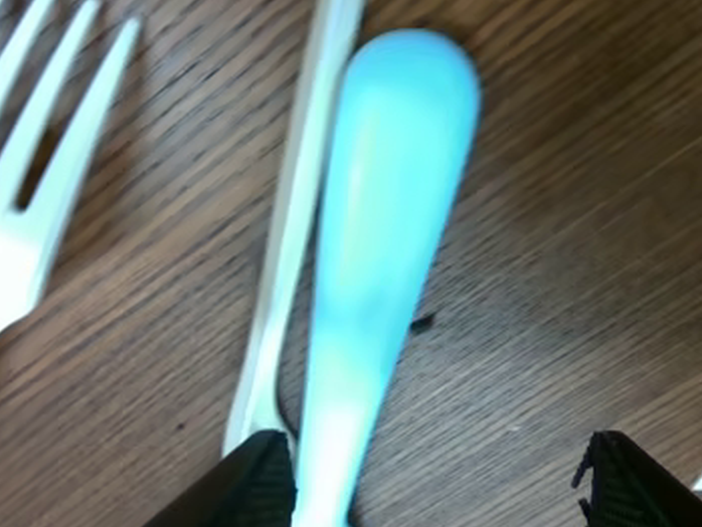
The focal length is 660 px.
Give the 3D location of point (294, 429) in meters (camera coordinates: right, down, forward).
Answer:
(-0.011, 0.035, 0.145)

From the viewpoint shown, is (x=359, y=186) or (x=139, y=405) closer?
(x=359, y=186)

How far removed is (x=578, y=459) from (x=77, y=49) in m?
0.130

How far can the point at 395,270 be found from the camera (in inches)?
4.51

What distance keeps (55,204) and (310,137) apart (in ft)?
0.132

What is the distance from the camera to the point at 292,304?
0.428ft

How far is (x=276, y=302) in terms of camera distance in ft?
0.420

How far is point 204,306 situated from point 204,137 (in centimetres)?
3.5

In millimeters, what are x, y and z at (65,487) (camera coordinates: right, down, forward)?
(-63, 50, 159)

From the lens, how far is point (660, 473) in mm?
75

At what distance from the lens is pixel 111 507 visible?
162 mm

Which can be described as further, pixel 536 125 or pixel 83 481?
pixel 83 481

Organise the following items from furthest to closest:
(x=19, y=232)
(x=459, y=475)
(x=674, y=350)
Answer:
(x=459, y=475) → (x=674, y=350) → (x=19, y=232)

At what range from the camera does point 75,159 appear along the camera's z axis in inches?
4.16

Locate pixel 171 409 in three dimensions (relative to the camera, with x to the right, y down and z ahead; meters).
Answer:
(-0.037, 0.031, 0.146)

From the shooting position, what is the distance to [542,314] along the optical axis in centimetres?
12.9

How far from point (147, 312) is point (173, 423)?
0.028 metres

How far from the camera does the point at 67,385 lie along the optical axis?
14.4 cm

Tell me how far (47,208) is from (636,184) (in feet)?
0.324

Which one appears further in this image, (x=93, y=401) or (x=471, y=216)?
(x=93, y=401)

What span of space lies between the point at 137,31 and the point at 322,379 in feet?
0.226

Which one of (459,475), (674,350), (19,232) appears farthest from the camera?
(459,475)

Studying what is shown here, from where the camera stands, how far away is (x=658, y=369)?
0.440ft
